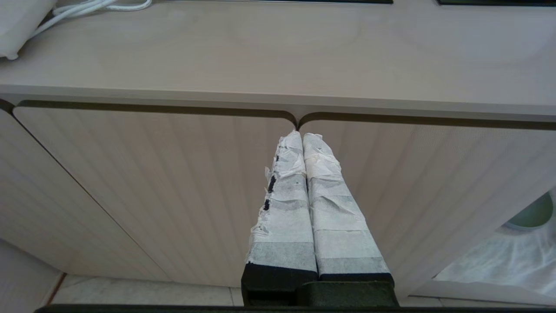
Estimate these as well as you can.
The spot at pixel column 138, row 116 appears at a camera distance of 0.38 metres.
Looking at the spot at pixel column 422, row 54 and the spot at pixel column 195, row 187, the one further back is the spot at pixel column 195, row 187.
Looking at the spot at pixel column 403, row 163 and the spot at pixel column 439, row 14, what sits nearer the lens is the spot at pixel column 403, row 163.
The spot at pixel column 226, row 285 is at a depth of 0.99 metres.
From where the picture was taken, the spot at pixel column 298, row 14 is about 0.48 metres away.
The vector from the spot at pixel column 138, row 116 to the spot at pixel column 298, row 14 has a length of 0.31 metres.
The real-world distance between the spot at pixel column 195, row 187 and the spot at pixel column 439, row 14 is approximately 0.52 metres.
